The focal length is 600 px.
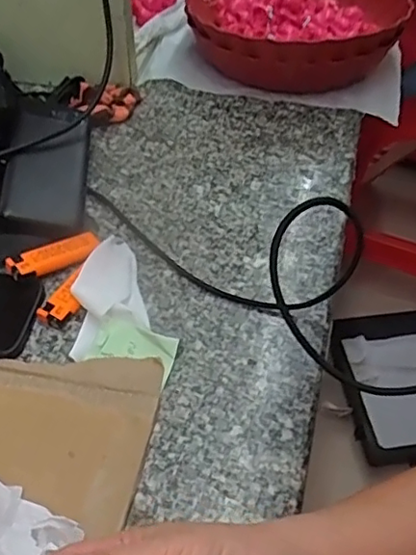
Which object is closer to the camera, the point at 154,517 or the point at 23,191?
the point at 154,517

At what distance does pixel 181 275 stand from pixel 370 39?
0.345m

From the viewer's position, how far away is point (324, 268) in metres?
0.535

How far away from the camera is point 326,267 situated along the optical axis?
1.754 feet

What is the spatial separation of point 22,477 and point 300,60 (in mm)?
495

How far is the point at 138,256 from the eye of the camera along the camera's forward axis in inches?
21.14

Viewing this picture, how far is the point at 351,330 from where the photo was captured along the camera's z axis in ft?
4.293

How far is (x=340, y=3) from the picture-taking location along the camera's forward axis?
0.791 m

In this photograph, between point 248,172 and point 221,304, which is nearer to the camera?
point 221,304

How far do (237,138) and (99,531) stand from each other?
0.432 m

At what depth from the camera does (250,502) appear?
39.0 cm

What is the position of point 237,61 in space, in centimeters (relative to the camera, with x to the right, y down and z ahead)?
(3.1, -23.5, 68.7)

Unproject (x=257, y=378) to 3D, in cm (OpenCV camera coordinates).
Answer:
(3.7, 7.6, 45.4)

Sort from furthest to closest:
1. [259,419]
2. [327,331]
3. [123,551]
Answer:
[327,331], [259,419], [123,551]

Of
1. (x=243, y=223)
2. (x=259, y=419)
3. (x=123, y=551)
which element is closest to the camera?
(x=123, y=551)

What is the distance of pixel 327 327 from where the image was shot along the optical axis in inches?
19.25

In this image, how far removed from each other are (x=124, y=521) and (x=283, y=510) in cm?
10.4

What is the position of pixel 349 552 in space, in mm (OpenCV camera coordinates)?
(75, 147, 314)

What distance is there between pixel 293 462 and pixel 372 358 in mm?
941

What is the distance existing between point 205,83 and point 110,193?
208 millimetres

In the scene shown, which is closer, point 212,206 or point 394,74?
point 212,206

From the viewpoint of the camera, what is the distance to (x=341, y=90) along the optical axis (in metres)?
0.715

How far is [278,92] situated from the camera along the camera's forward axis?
701 millimetres
